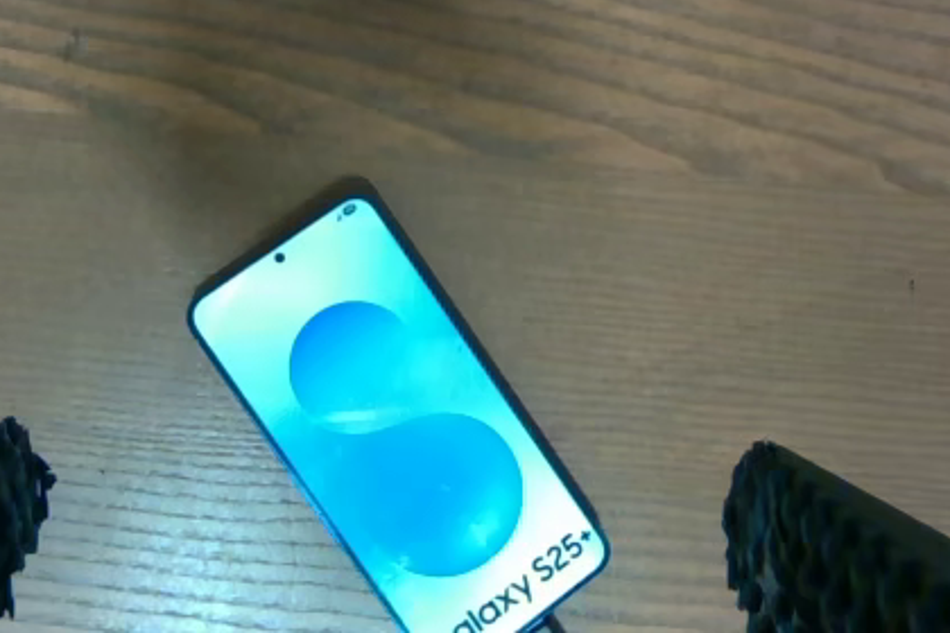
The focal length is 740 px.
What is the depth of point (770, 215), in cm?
27.8
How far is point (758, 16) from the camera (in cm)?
28.3
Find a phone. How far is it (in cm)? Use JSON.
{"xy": [329, 328], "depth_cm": 24.6}
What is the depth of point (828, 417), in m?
0.28
